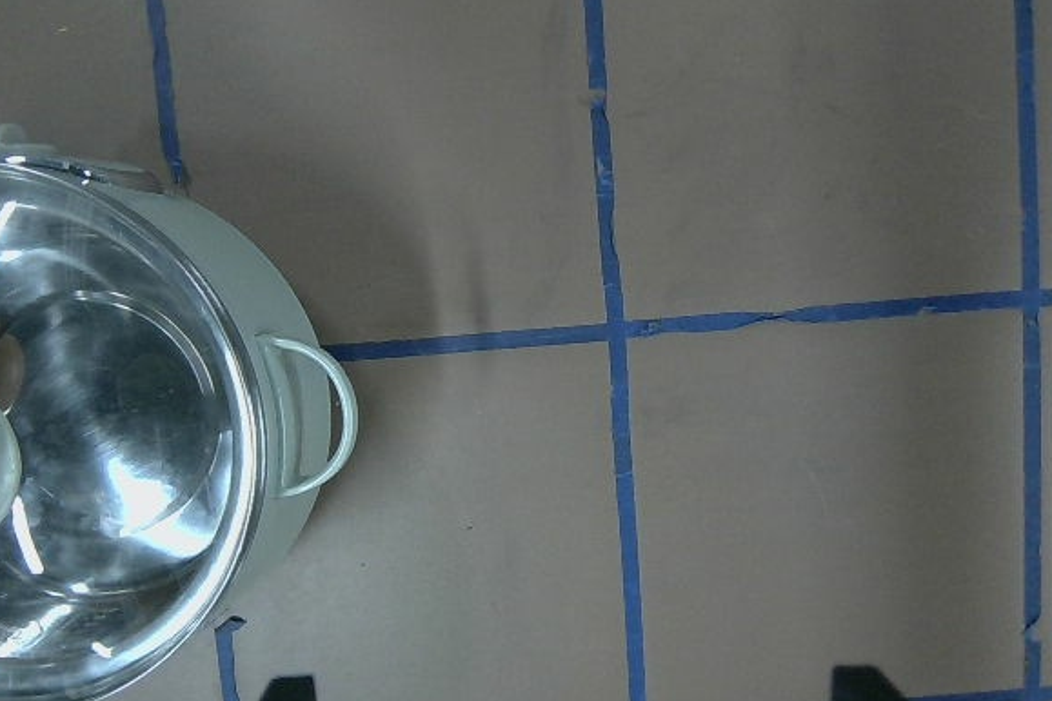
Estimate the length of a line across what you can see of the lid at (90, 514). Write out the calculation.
Physical size ≈ 22.9 cm
Endpoints: (90, 182), (90, 698)
Size in the image = 698 - 182 = 516 px
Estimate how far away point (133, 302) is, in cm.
43.5
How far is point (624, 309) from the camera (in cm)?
47.9
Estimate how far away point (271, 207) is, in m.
0.475
